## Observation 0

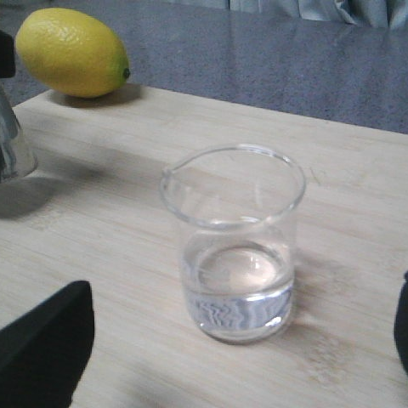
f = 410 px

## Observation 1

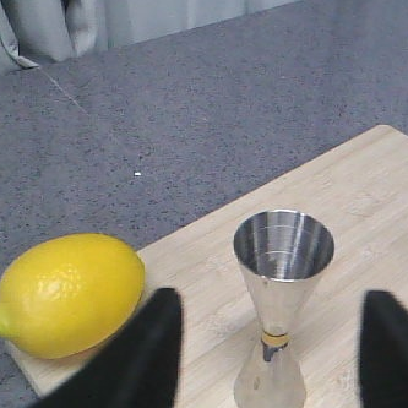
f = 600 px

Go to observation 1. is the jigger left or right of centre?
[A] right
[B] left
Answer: [A] right
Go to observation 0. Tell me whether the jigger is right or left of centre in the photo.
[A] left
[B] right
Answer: [A] left
